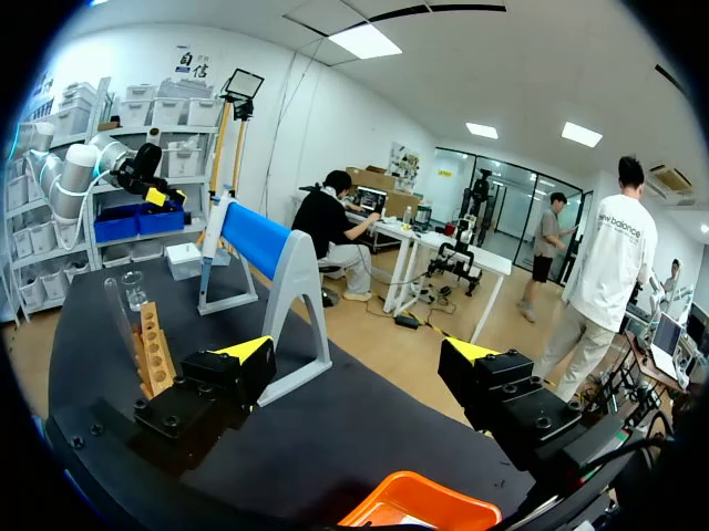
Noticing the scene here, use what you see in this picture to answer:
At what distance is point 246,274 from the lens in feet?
1.72

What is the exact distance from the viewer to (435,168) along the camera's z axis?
5.58m

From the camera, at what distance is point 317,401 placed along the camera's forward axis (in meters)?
0.33

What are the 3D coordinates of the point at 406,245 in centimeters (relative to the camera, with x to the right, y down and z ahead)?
(36.7, -10.4, 181.2)

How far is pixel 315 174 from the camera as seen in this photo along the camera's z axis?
302.1 cm

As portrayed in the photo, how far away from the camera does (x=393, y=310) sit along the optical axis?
2.11 m

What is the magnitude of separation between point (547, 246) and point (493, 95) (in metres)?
2.08

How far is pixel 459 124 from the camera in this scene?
12.523 feet

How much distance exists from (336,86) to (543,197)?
15.547ft

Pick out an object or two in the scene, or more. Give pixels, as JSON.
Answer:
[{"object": "tube", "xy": [114, 306]}]

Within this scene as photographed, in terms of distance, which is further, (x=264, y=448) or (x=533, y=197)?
(x=533, y=197)

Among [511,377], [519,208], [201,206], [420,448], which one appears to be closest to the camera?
[511,377]

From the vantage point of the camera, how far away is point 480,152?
464.7cm

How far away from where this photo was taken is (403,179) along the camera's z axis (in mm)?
4753

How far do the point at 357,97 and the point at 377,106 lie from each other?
526 millimetres

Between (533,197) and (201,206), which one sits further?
(533,197)

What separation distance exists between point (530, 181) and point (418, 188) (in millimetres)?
2779

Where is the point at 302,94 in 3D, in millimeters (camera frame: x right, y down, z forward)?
(-707, -2059, 2353)
